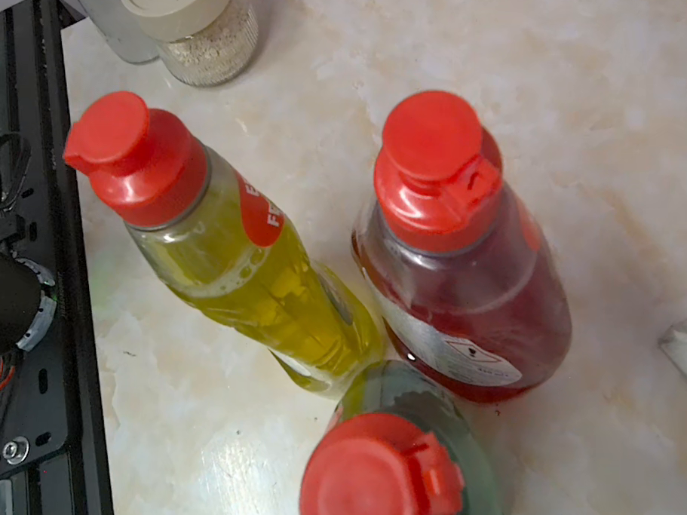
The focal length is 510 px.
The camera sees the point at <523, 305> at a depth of 14.2 cm.
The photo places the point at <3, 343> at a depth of 32.9 cm.
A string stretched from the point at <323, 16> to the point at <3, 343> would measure 31.6 cm.
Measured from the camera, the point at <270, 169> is 36.7 cm away.
